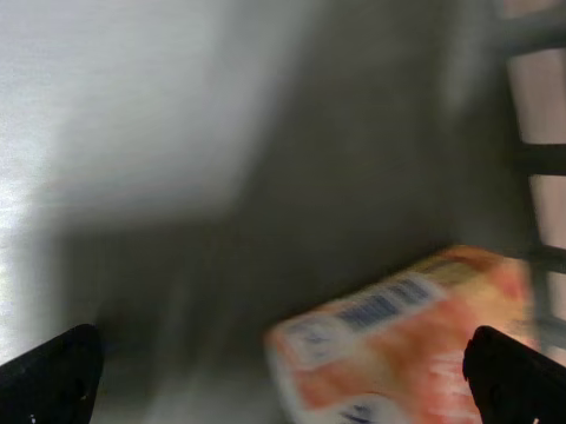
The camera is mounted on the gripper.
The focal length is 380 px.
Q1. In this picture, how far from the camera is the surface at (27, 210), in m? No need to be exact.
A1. 0.09 m

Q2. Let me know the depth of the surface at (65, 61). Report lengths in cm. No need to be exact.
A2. 9 cm

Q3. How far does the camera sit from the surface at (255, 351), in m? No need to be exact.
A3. 0.12 m

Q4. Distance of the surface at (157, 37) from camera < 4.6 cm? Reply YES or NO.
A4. NO

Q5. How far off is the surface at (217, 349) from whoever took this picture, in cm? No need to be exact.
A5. 12 cm

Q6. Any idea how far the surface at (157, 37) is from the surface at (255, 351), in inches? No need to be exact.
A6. 4 in

